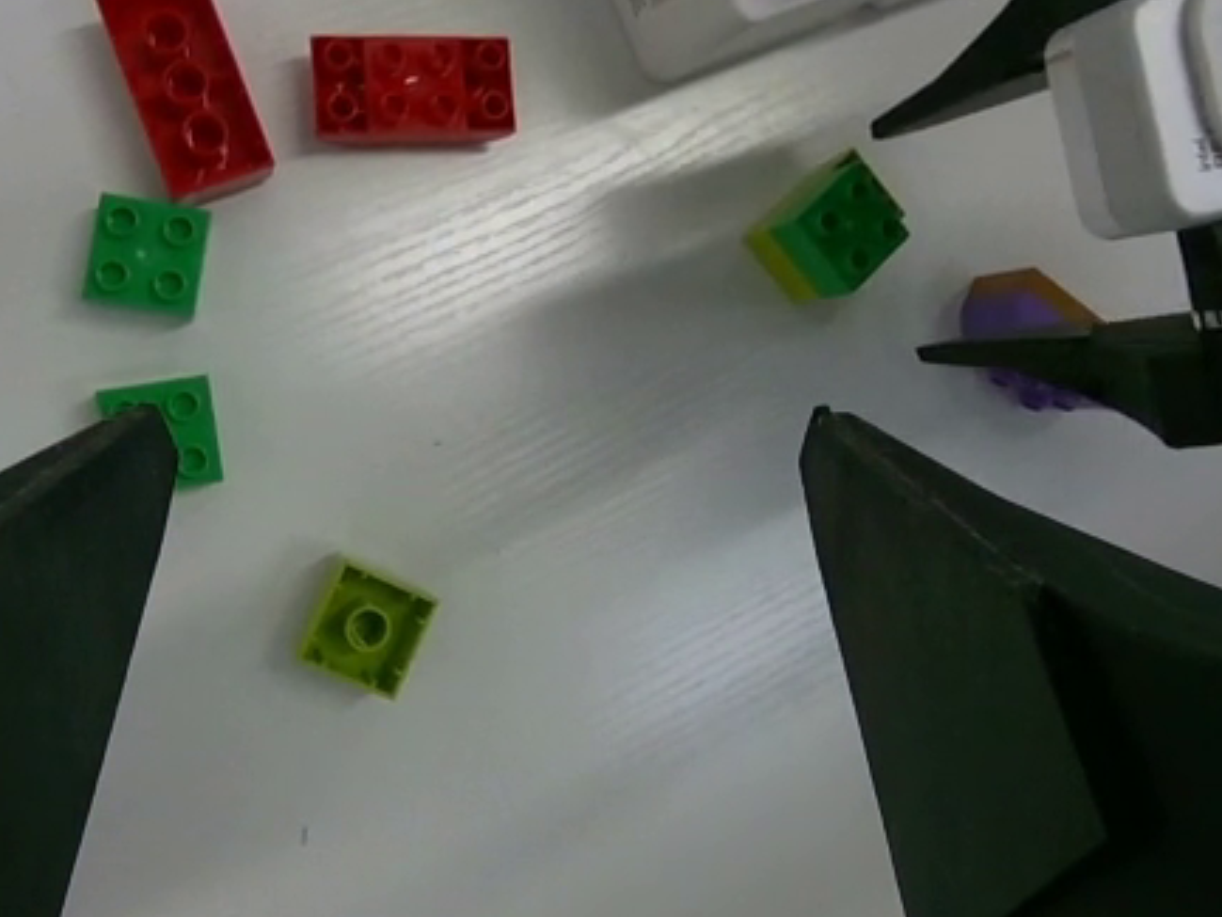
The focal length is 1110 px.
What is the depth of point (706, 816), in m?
0.367
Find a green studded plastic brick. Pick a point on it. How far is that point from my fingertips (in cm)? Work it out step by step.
Where the fingertips would meet: at (482, 438), depth ~ 14.9 cm
Green studded plastic brick: at (368, 624), depth ~ 32.8 cm
Ahead = object depth - fingertip depth = 32.8 - 14.9 = 17.9 cm
Right of the fingertips ~ -4.2 cm
Down from the fingertips ~ 7.8 cm
Total distance = sqrt(ahead**2 + right**2 + down**2) = sqrt(17.9**2 + (-4.2)**2 + 7.8**2) = 20.0 cm
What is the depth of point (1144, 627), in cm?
7.4
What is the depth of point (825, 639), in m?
0.385
